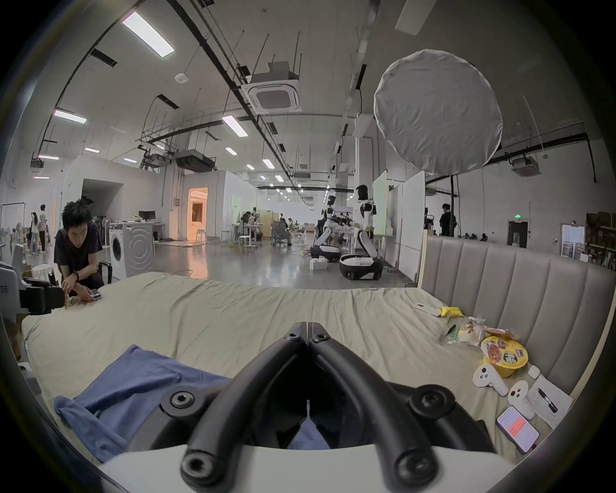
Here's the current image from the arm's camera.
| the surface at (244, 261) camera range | 403 cm |
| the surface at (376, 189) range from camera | 419 cm |
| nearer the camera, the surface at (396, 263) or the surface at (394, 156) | the surface at (396, 263) |
